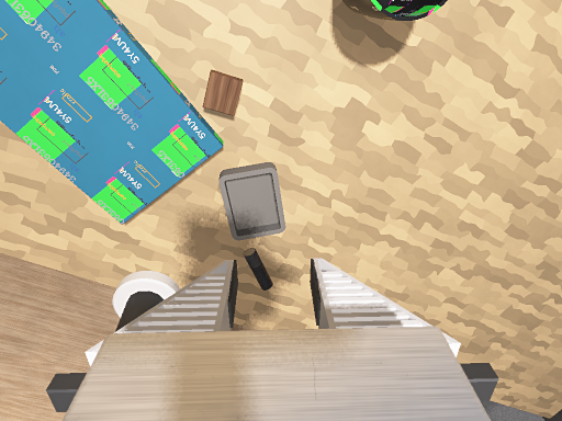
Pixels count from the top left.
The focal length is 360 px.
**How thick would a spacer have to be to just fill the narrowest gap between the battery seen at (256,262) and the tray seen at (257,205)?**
2.5 centimetres

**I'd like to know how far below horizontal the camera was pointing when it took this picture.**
61°

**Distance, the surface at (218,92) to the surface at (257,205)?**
15.0 centimetres

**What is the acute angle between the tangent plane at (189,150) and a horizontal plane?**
0°

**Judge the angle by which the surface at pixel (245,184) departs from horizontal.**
0°

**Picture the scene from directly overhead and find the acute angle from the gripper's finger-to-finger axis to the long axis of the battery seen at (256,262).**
69°

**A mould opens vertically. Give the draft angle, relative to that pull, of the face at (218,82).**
90°

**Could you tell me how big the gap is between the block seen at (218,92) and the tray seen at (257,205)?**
6.5 centimetres

